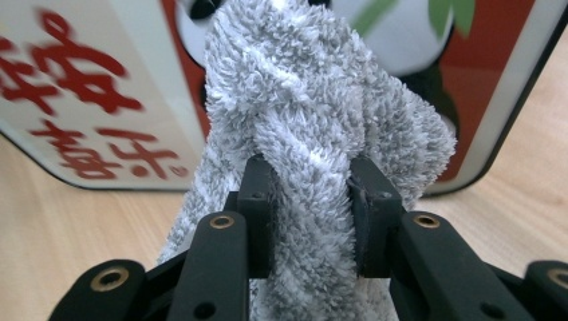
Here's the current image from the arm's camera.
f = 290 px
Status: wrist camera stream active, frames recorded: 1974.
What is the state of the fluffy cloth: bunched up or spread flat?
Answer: Bunched up
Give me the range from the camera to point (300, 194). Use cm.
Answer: The distance between the camera and point (300, 194) comes out to 8.6 centimetres.
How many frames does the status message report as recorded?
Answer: The status message reports 1974 recorded frames.
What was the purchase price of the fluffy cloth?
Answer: The photo cannot show that.
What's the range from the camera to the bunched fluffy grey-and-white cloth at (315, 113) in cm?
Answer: The bunched fluffy grey-and-white cloth at (315, 113) has a depth from the camera of 8.7 centimetres.
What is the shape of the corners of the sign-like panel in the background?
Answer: Rounded
